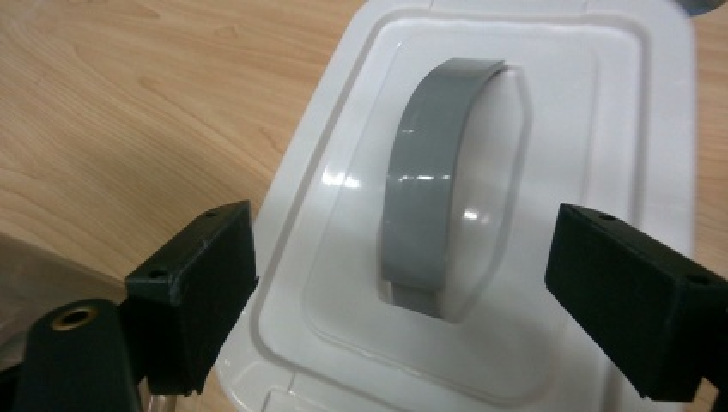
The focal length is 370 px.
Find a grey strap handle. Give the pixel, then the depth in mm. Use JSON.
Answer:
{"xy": [430, 187], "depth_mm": 126}

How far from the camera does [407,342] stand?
0.494 ft

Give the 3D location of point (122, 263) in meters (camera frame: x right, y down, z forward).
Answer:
(-0.129, 0.031, 0.200)

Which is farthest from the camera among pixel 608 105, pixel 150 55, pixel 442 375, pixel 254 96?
pixel 150 55

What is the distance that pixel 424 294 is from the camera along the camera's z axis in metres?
0.138

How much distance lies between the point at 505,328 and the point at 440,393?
35mm

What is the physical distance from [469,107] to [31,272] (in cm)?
25.2

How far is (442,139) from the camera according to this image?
5.03 inches

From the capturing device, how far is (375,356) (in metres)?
0.151

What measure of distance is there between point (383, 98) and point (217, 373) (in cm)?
15.6

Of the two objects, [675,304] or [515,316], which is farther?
[515,316]

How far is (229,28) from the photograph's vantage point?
261mm

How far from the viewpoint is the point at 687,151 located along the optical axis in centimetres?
14.7

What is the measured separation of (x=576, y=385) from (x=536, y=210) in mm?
68

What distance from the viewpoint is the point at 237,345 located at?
0.159 metres

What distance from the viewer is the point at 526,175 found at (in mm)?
168

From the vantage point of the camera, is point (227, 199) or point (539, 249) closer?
point (539, 249)

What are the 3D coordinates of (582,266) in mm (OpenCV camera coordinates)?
(50, 14, 85)
